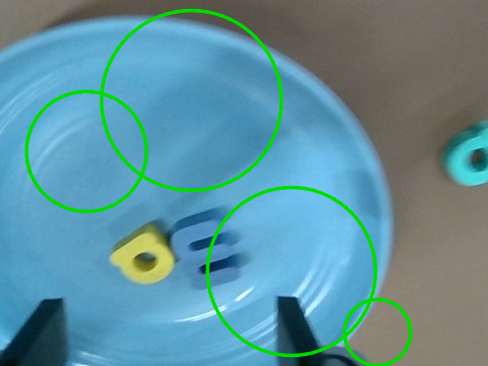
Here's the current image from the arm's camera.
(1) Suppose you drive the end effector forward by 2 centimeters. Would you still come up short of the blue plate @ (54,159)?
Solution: Yes.
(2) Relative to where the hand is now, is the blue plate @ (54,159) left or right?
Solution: Left.
